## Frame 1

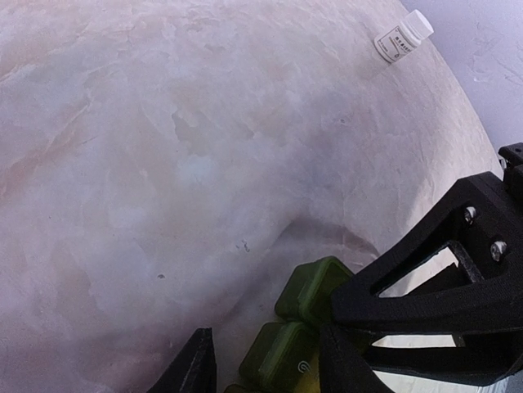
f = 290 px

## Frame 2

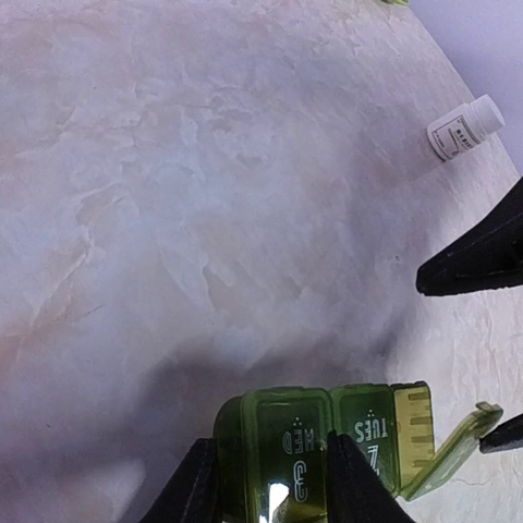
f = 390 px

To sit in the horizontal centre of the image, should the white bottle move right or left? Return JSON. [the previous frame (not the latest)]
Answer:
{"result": "left"}
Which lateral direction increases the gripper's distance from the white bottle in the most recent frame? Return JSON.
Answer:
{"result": "left"}
